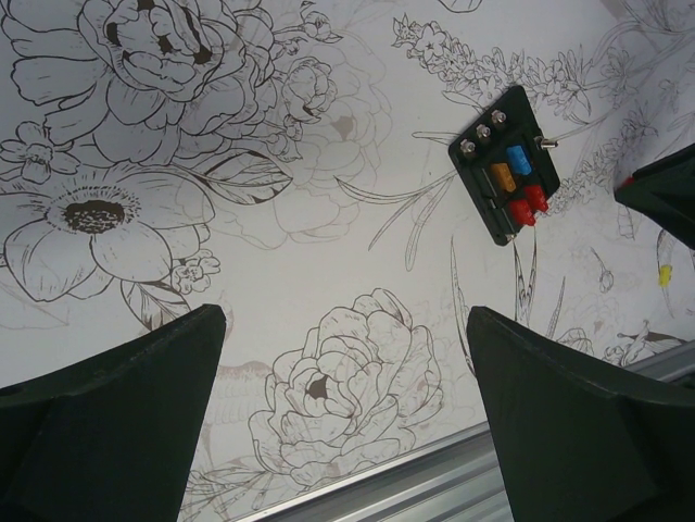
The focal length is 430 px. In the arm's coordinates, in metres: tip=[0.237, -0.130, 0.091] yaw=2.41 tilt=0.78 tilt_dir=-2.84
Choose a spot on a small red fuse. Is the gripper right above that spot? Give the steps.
Small red fuse: at (534, 193)
Spot straight below the gripper: (260, 263)
Error right in the image ≈ 0.170 m
Error up in the image ≈ 0.034 m
Image right, in the arm's axes = (cos(yaw), sin(yaw)) = (cos(2.41), sin(2.41)) = (-0.744, 0.668)
Image up, in the arm's axes = (-sin(yaw), cos(yaw)) = (-0.668, -0.744)
Move = error right × image right + error up × image up = 0.170 × (-0.744, 0.668) + 0.034 × (-0.668, -0.744) = (-0.149, 0.088) m
New position = tip + move = (0.237, -0.130) + (-0.149, 0.088) = (0.088, -0.042) m
Length of the move = √((-0.149)² + 0.088²) = 0.173 m
Lined up (within 0.02 m)? 0.173 ≥ 0.02, so no
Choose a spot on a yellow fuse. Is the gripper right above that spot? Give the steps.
Yellow fuse: at (501, 169)
Spot straight below the gripper: (260, 263)
Error right in the image ≈ 0.139 m
Error up in the image ≈ 0.048 m
Image right, in the arm's axes = (cos(yaw), sin(yaw)) = (cos(2.41), sin(2.41)) = (-0.744, 0.668)
Image up, in the arm's axes = (-sin(yaw), cos(yaw)) = (-0.668, -0.744)
Move = error right × image right + error up × image up = 0.139 × (-0.744, 0.668) + 0.048 × (-0.668, -0.744) = (-0.135, 0.057) m
New position = tip + move = (0.237, -0.130) + (-0.135, 0.057) = (0.102, -0.073) m
Length of the move = √((-0.135)² + 0.057²) = 0.147 m
Lined up (within 0.02 m)? 0.147 ≥ 0.02, so no
